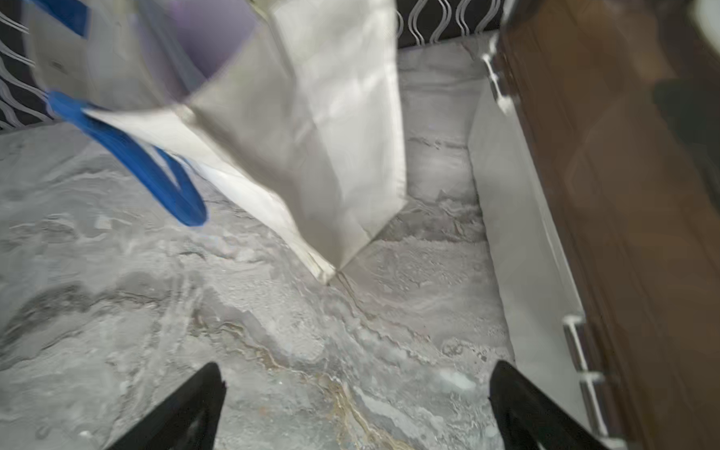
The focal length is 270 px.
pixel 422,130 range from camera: 40cm.
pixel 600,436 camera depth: 14cm.
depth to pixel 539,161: 19cm.
